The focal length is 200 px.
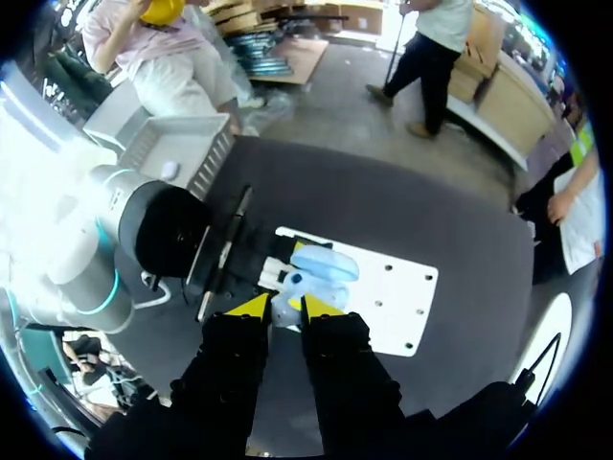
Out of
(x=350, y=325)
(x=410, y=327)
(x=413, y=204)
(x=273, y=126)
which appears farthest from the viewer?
(x=273, y=126)

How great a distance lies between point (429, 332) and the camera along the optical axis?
0.26 m

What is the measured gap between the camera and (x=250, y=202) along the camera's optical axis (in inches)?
14.80

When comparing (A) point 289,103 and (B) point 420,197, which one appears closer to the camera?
(B) point 420,197

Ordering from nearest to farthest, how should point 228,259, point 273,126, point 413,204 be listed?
point 228,259
point 413,204
point 273,126

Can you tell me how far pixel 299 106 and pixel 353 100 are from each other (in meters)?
0.45

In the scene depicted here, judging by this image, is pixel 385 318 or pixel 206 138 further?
pixel 206 138

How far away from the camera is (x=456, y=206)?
0.31 metres

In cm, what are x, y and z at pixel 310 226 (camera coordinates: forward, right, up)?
(34.7, 2.8, -0.5)

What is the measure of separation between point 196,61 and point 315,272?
90.2 centimetres

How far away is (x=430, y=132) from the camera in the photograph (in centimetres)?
114.5

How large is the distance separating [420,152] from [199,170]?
1.37 meters

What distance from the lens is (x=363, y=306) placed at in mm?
289

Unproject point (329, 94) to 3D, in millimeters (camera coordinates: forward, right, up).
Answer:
(1407, 283, 1062)

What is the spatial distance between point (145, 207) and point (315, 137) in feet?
4.38

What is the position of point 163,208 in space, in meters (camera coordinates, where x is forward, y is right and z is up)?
(0.111, -0.084, 0.010)

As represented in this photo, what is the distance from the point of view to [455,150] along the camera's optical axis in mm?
1095

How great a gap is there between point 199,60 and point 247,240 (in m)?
0.85

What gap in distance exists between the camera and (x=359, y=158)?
0.37 meters

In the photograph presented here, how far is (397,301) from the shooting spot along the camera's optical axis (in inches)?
11.05

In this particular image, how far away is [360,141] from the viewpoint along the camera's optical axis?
1227mm

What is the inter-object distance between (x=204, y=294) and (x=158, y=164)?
489 mm
